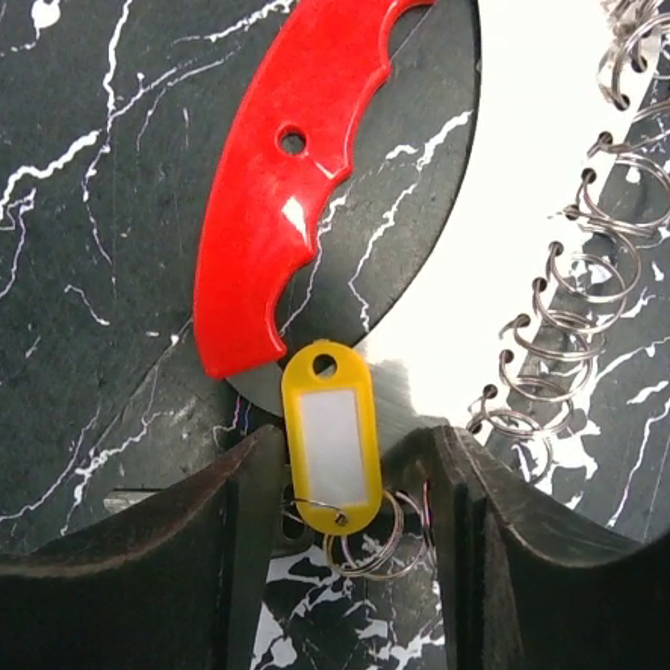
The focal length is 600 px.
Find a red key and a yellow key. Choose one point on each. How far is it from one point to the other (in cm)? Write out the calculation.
Red key: at (282, 197), depth ≈ 14.1 cm
Yellow key: at (331, 431), depth ≈ 14.1 cm
Offset across the image ≈ 5.7 cm
Depth offset = 14.1 - 14.1 = 0.0 cm
Total distance = √(offset across the image² + depth offset²) = √(5.7² + 0.0²) = 5.7 cm
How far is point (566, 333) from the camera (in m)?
0.156
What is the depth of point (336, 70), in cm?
13.9
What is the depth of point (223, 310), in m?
0.143
